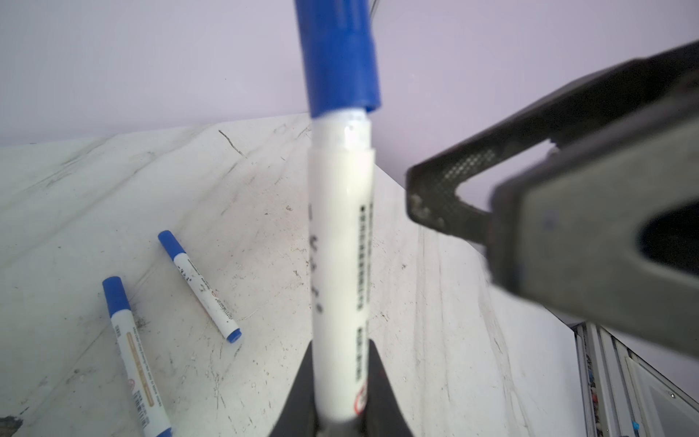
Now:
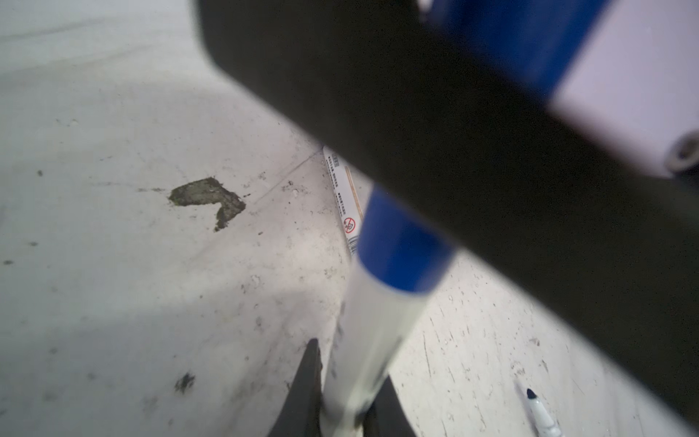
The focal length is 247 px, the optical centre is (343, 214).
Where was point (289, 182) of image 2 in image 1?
[76, 371]
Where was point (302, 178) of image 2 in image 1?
[91, 359]
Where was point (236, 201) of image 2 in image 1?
[12, 422]
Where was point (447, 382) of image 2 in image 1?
out of view
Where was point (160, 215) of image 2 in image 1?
out of view
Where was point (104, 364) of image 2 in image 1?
out of view
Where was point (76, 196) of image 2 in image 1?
out of view
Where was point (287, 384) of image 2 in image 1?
out of view
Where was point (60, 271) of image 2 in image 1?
out of view
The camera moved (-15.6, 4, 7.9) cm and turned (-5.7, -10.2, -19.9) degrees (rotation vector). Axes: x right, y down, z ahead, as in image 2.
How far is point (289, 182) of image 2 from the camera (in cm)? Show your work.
In image 1: (76, 371)
Lens distortion: small, but non-square pixels can throw off triangulation
Estimated depth ≈ 14.9 cm
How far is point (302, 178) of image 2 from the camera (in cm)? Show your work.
In image 1: (91, 359)
Lens distortion: small, but non-square pixels can throw off triangulation
Estimated depth ≈ 15.5 cm
